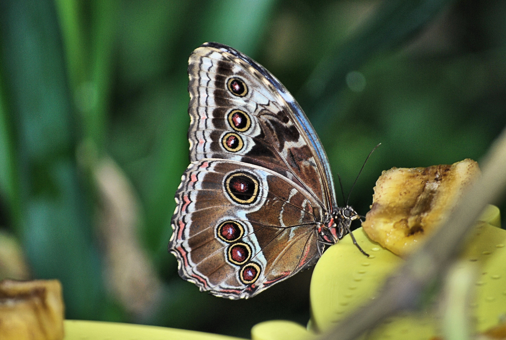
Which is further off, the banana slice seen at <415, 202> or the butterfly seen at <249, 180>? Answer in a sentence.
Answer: Of the banana slice seen at <415, 202> and the butterfly seen at <249, 180>, the one sitting further away is the butterfly.
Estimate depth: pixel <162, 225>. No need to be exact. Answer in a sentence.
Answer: In this image, the depth of pixel <162, 225> is roughly 291 mm.
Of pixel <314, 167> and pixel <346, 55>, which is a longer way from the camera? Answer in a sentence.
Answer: Comparing how far pixel <314, 167> and pixel <346, 55> are from the camera, the farther is pixel <346, 55>.
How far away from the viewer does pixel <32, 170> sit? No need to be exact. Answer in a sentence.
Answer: The distance from the camera to pixel <32, 170> is 240 mm.
